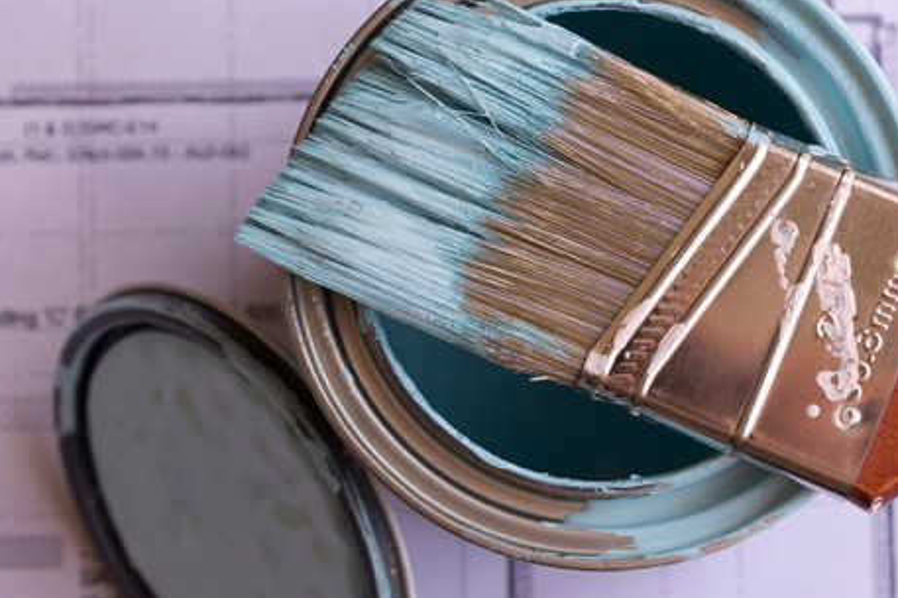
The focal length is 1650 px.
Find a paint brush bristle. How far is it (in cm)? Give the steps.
Pixel: (494, 181)
Opposite edges: (254, 205), (729, 162)
Apparent size = √((729 − 254)² + (205 − 162)²) = 477 px
Physical size ≈ 7.8 cm
Depth = focal length × physical size ÷ apparent size = 1650 × 7.8 ÷ 477 = 27.0 cm
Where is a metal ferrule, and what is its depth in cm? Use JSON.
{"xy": [781, 313], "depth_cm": 25.8}
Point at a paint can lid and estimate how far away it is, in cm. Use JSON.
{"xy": [230, 512], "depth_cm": 32.4}
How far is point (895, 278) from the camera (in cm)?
25.8
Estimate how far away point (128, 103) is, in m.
0.361
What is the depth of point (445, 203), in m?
0.270
